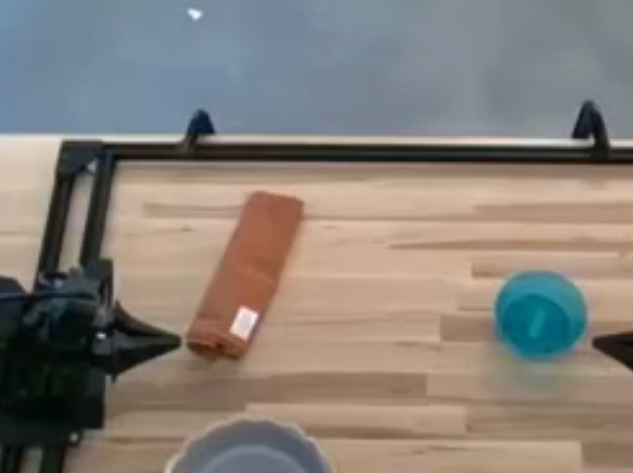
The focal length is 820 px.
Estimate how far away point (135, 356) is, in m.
0.875
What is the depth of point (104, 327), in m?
0.869
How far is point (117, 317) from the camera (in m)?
0.859
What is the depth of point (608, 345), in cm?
86.6
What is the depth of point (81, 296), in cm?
79.9
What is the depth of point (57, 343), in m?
0.816
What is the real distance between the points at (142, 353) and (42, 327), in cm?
10.4
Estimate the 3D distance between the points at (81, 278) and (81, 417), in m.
0.137
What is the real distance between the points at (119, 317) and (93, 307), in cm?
6.3
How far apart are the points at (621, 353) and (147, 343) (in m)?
0.500
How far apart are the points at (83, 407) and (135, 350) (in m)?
0.088
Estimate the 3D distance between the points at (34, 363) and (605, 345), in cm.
59.1
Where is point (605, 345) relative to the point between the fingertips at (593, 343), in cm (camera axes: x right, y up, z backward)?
1.1, -0.2, 0.9
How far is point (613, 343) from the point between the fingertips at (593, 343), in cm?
2.1
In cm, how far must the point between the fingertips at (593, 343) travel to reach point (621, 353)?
3.1
